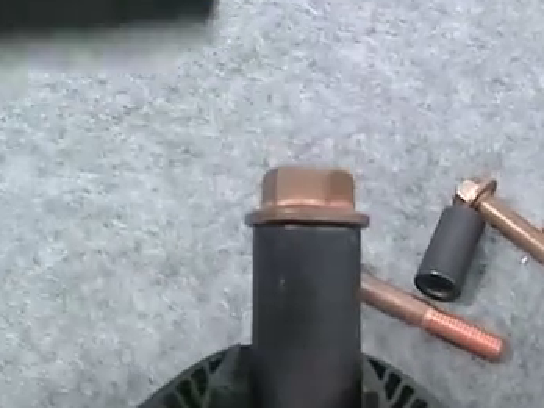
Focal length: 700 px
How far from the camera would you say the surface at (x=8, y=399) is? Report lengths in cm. 25.2
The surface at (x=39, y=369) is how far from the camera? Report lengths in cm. 25.9
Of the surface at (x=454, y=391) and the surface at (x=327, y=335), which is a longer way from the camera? surface at (x=454, y=391)
